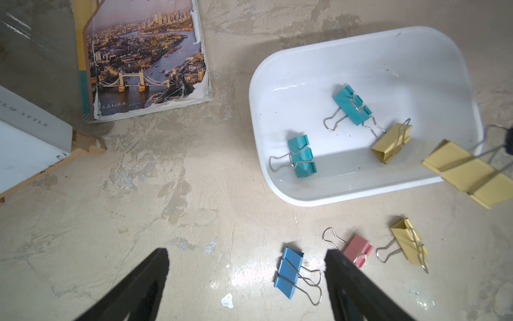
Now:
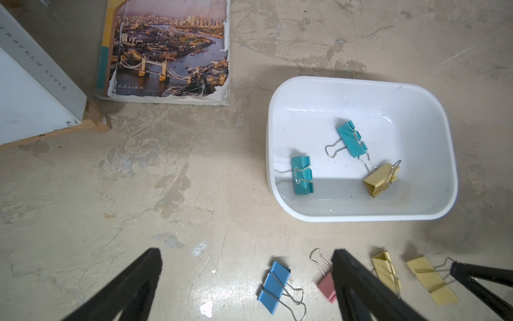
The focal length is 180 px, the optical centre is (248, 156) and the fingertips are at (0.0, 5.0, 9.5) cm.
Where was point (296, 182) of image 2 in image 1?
[293, 167]
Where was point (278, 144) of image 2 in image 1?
[269, 129]
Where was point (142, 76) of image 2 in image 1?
[122, 91]
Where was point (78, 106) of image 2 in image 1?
[64, 139]
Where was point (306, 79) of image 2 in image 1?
[286, 53]
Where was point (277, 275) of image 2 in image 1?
[290, 261]
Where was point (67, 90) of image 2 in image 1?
[49, 126]
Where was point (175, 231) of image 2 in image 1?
[185, 234]
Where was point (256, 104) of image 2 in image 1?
[241, 92]
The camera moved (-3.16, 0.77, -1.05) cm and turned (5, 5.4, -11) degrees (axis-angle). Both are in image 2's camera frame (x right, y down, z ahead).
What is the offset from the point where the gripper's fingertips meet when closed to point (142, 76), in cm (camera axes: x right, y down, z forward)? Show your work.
Same point in image 1: (122, 91)
Lens distortion: small
With the camera's turn undone = (122, 91) rotated by (-5, -5.4, 11) degrees = (114, 79)
Parallax in x = 114 − 142 = -28 px
Pixels from centre = 114 − 248 = -134 px
Depth = (focal length × move right − pixels from centre × move ahead) / parallax = (180 × (-3.16) − (-134) × (-1.05)) / (-28) = (-568.8 − 140.7) / (-28) = -709.5 / (-28) = 25.3 cm
Right of the camera ≈ -14.8 cm
Down from the camera ≈ -10.5 cm
From the fingertips = (right, down, depth) − fingertips = (-14.8, -10.5, 25.3) − (0.0, 5.0, 9.5) = (-14.8, -15.5, 15.8) cm
Between the fingers? no
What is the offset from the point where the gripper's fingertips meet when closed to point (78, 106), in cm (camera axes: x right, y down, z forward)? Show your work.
Same point in image 1: (64, 139)
Lens distortion: small
With the camera's turn undone = (64, 139) rotated by (-5, -5.4, 11) degrees = (35, 114)
Parallax in x = 35 − 78 = -43 px
Pixels from centre = 35 − 248 = -213 px
Depth = (focal length × move right − pixels from centre × move ahead) / parallax = (180 × (-3.16) − (-213) × (-1.05)) / (-43) = (-568.8 − 223.65) / (-43) = -792.45 / (-43) = 18.4 cm
Right of the camera ≈ -17.4 cm
Down from the camera ≈ -4.7 cm
From the fingertips = (right, down, depth) − fingertips = (-17.4, -4.7, 18.4) − (0.0, 5.0, 9.5) = (-17.4, -9.7, 8.9) cm
Between the fingers? no
